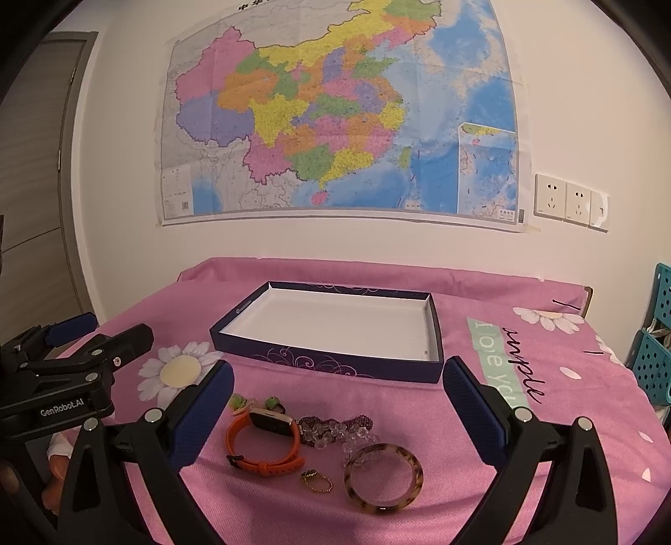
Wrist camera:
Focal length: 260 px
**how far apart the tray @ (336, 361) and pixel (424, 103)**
18.9 in

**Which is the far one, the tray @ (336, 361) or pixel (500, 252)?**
pixel (500, 252)

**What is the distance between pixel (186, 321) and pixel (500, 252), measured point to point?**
24.5 in

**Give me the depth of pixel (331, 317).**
16.1 in

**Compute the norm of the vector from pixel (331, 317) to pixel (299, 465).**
10.2 in

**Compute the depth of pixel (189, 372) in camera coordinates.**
10.9 in

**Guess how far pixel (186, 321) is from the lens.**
15.6 in

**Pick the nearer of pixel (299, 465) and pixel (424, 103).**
pixel (299, 465)

